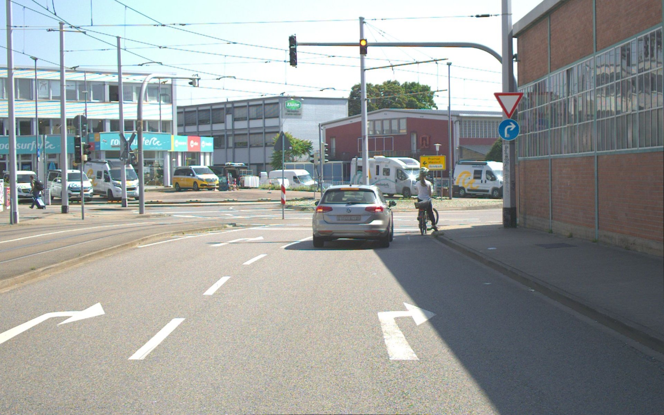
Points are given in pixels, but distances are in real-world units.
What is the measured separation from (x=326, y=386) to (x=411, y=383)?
0.65 m

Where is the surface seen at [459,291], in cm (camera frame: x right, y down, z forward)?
(184, 123, 1675)

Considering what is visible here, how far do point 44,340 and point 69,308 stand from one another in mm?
3014

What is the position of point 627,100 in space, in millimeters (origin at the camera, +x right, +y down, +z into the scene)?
(5581, -1912, 22223)

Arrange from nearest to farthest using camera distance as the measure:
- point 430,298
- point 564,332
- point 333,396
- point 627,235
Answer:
1. point 333,396
2. point 564,332
3. point 430,298
4. point 627,235

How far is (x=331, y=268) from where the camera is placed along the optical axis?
20.9 m

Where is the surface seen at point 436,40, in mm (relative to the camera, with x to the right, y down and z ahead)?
(3814, -5732, 42162)

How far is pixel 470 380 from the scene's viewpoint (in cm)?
926

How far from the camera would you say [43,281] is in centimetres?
1848

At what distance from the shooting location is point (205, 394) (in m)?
8.64

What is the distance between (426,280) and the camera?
18.6 meters

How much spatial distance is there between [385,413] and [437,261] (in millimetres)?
14921

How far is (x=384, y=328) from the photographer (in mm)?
12406

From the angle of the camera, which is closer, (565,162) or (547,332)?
(547,332)

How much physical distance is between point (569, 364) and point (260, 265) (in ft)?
39.8

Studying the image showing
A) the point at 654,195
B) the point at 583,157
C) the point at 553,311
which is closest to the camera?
the point at 553,311

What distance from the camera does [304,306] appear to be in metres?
14.6

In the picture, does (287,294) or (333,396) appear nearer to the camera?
(333,396)

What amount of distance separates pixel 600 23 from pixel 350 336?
1463cm

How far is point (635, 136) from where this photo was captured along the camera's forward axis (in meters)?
21.7

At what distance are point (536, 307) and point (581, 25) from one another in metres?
13.3

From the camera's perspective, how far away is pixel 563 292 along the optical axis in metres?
15.4
